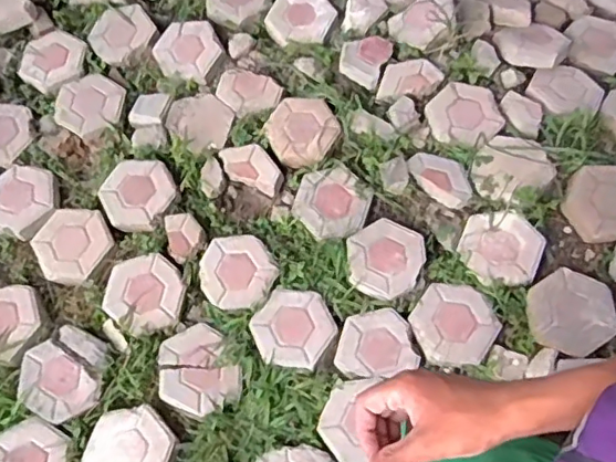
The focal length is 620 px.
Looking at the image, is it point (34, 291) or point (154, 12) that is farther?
point (154, 12)

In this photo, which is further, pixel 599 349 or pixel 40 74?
pixel 40 74

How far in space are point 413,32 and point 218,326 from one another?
1.036 meters

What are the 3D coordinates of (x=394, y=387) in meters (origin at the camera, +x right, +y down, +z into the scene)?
(0.068, 0.124, 0.494)

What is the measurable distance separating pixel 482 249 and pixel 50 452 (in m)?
1.163

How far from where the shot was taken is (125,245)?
1631 mm

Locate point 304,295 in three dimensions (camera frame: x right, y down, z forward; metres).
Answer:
(-0.009, 0.165, 1.583)

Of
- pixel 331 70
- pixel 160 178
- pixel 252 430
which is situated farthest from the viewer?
pixel 331 70

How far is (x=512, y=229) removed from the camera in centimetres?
160.6

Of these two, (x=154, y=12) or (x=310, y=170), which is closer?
(x=310, y=170)

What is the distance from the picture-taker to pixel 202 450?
1.446m

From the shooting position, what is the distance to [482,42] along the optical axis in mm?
1866

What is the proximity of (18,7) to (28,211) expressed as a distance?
2.166 ft

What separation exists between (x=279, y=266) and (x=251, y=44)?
72.6 cm

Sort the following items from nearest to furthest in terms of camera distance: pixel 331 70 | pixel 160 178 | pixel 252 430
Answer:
1. pixel 252 430
2. pixel 160 178
3. pixel 331 70

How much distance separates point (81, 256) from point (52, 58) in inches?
25.49

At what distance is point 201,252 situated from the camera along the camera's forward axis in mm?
1649

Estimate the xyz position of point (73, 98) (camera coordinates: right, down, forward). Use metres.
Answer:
(-0.676, -0.381, 1.766)

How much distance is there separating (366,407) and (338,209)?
117.5 centimetres

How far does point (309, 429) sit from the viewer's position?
57.67 inches

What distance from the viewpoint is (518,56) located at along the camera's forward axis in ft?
6.075

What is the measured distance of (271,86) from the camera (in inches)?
71.28

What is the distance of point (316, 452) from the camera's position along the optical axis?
4.724 ft
